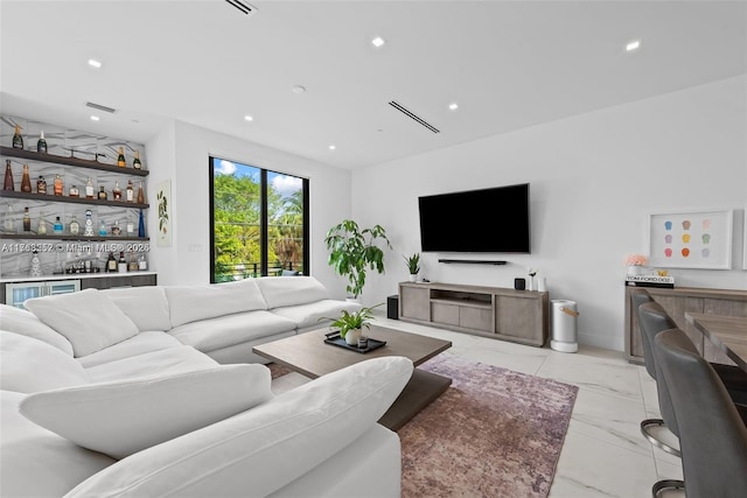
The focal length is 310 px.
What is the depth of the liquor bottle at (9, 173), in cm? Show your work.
Endpoints: (8, 159), (8, 191)
True size ~ 36.5 cm
Size in pixels = 191 - 159 = 32 px
Distance = focal length * true size / size in pixels = 310 * 36.5 / 32 = 353.6 cm
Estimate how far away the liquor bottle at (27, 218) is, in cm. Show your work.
Endpoints: (27, 206), (26, 232)
True size ~ 30.6 cm
Size in pixels = sqrt((27 - 26)**2 + (232 - 206)**2) = 26 px
Distance = focal length * true size / size in pixels = 310 * 30.6 / 26 = 364.8 cm
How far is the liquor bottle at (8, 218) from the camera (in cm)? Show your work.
Endpoints: (7, 203), (10, 233)
True size ~ 35.2 cm
Size in pixels = sqrt((10 - 7)**2 + (233 - 203)**2) = 30 px
Distance = focal length * true size / size in pixels = 310 * 35.2 / 30 = 363.7 cm
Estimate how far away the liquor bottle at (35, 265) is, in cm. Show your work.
Endpoints: (35, 249), (35, 277)
True size ~ 33.1 cm
Size in pixels = 277 - 249 = 28 px
Distance = focal length * true size / size in pixels = 310 * 33.1 / 28 = 366.5 cm
